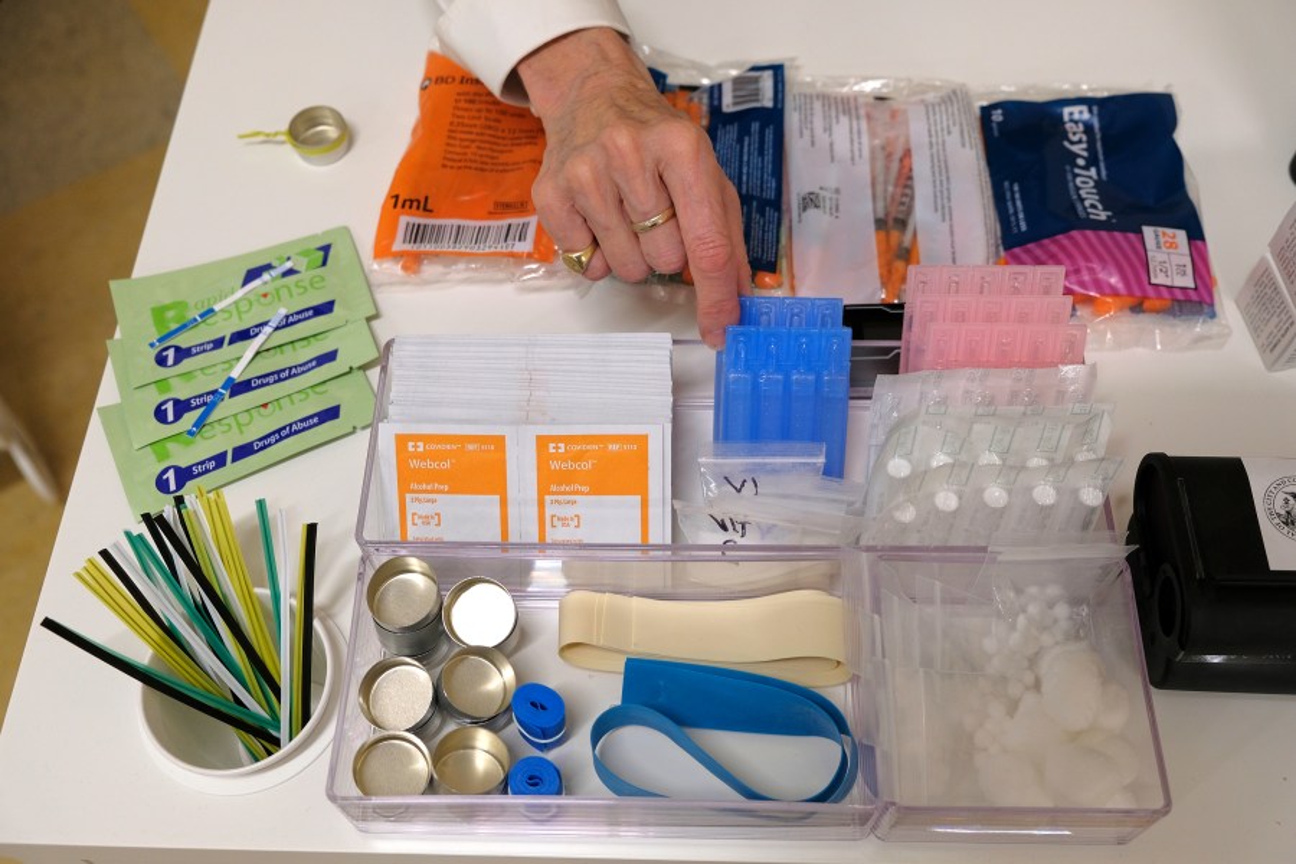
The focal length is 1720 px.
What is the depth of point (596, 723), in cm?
64.2
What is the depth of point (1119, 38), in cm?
84.0
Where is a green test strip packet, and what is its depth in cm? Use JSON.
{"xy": [236, 439], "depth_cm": 73.0}
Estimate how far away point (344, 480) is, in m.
0.722
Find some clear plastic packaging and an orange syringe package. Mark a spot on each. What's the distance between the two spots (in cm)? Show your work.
Clear plastic packaging: at (882, 183), depth ~ 79.2 cm
Orange syringe package: at (465, 185), depth ~ 78.9 cm
Offset in the image plane ~ 19.1 cm
Depth offset = 79.2 - 78.9 = 0.3 cm
Distance = sqrt(offset in the image plane**2 + depth offset**2) = sqrt(19.1**2 + 0.3**2) = 19.1 cm
